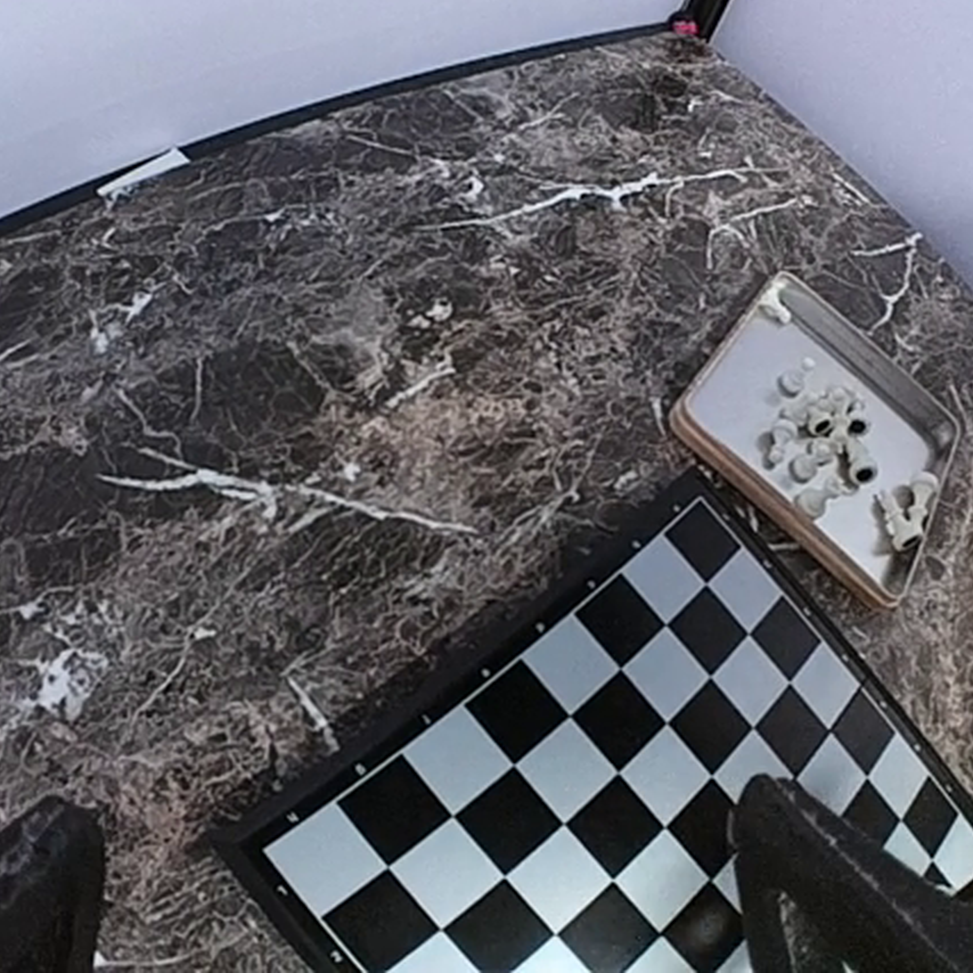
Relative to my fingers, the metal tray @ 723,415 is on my right.
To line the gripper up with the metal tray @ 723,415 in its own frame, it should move 6.9 inches right and 2.9 inches down.
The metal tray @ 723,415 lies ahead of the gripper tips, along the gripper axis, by 12.5 inches.
